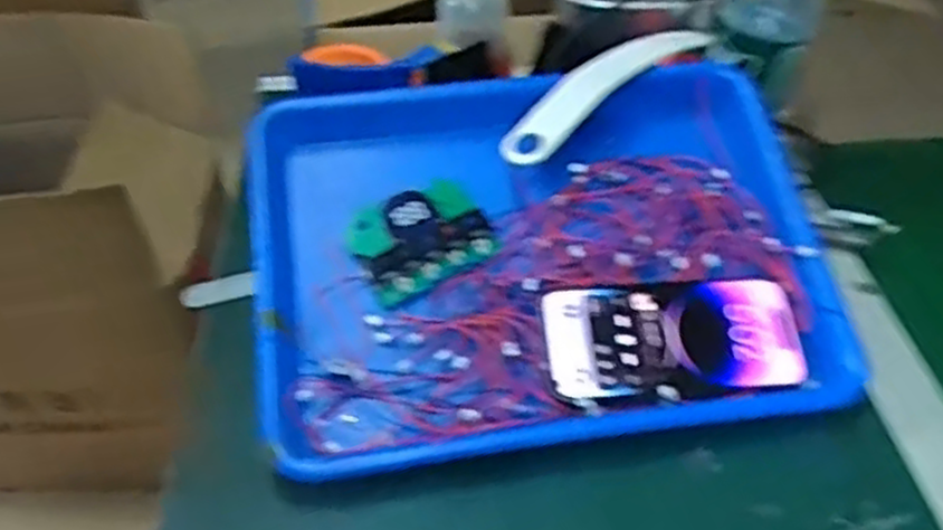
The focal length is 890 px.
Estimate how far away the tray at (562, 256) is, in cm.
53.5
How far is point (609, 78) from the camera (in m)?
0.59
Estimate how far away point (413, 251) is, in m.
0.54
